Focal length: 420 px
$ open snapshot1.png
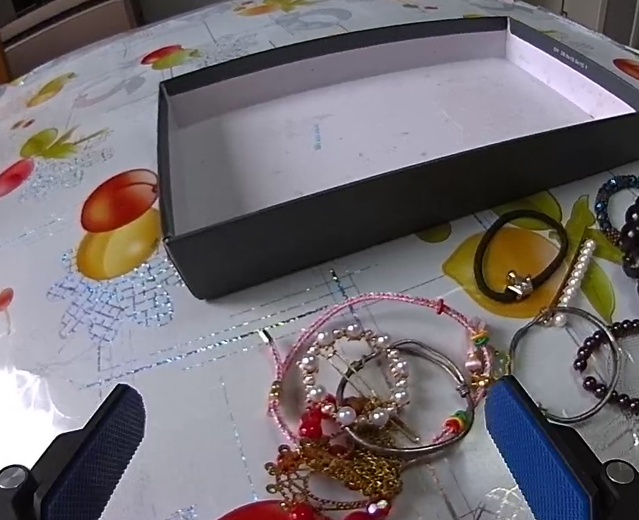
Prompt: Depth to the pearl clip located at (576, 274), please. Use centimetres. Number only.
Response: 16.4

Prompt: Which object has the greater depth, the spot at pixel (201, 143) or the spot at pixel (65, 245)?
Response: spot at pixel (201, 143)

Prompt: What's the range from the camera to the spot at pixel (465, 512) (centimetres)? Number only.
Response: 11.3

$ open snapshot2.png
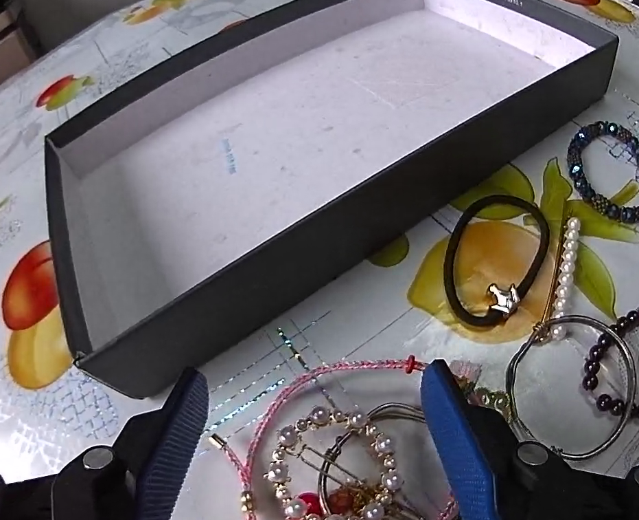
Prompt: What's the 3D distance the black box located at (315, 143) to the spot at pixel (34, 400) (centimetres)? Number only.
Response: 18.5

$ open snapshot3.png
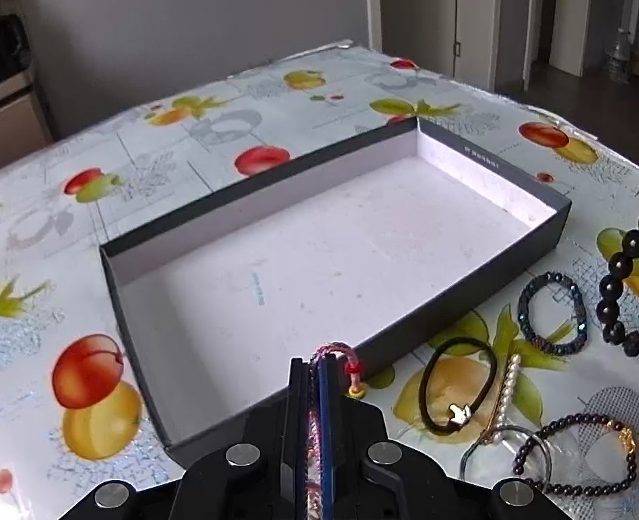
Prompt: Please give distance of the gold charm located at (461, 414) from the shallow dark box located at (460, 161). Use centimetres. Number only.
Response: 22.3

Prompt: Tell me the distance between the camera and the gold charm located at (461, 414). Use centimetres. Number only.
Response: 20.0

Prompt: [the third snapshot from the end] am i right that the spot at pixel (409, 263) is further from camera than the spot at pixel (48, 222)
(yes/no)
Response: no

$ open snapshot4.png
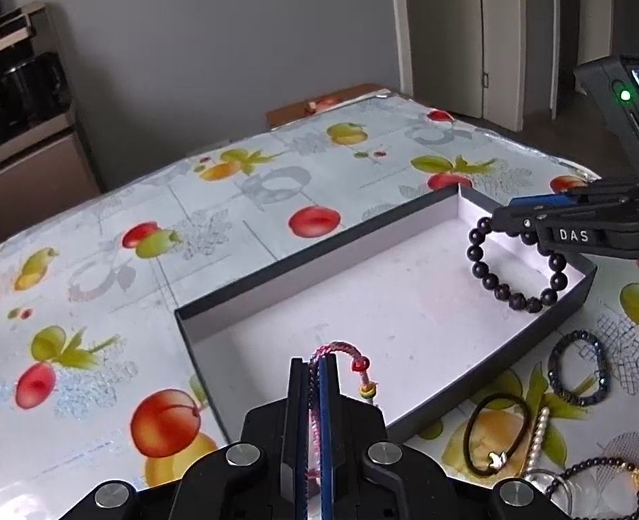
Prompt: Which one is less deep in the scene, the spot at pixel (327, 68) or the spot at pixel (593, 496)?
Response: spot at pixel (593, 496)

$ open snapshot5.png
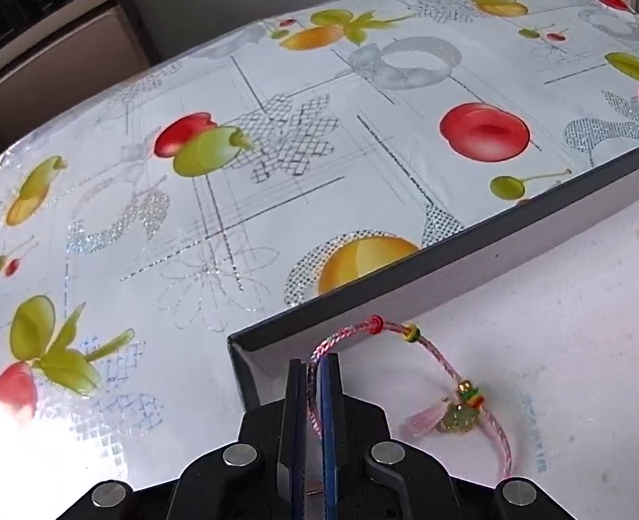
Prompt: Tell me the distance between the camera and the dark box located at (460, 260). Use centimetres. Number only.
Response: 15.5

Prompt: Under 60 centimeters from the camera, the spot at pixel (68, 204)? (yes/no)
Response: yes

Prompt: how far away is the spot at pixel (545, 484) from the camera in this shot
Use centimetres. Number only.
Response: 12.0

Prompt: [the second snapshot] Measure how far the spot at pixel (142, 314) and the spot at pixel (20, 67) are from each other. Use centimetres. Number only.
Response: 98.7

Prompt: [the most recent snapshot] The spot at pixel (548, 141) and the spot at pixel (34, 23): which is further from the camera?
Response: spot at pixel (34, 23)

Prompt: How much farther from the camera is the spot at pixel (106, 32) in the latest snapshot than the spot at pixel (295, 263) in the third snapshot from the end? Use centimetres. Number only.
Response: 40.9

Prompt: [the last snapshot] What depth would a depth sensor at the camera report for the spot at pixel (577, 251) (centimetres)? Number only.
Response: 17.0

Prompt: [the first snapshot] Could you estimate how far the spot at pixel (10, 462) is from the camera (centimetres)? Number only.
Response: 13.4

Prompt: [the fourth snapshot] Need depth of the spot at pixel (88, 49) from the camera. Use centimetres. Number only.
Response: 107.6

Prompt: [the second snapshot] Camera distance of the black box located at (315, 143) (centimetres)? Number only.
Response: 20.7

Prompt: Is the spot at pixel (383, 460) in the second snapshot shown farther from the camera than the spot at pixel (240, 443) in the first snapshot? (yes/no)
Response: no

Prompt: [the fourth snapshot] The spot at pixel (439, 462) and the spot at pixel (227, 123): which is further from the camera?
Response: spot at pixel (227, 123)

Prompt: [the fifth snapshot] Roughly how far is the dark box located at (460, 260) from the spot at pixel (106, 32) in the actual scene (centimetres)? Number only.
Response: 87.4

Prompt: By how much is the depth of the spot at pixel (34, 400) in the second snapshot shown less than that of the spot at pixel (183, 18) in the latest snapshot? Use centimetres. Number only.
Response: 88.6

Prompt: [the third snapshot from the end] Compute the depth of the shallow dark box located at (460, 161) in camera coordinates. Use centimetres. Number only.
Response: 34.3

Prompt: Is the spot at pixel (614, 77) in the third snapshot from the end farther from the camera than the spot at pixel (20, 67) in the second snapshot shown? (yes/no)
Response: yes

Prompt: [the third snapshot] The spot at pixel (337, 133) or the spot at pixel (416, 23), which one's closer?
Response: spot at pixel (337, 133)

